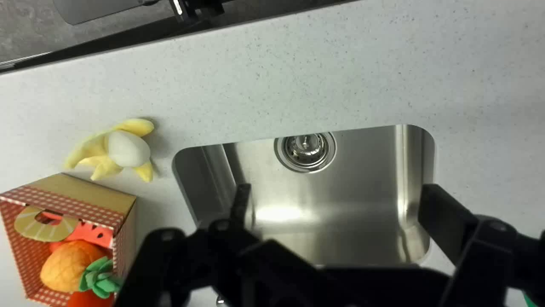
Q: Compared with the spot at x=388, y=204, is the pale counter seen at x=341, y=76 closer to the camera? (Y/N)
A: Y
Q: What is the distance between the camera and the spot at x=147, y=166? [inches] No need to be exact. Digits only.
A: 18
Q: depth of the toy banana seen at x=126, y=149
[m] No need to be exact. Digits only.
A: 0.42
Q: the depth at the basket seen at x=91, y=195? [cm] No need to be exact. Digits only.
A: 50
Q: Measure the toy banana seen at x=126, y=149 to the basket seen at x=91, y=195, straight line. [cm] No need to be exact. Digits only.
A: 14
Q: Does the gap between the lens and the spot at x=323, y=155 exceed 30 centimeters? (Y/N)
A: Y
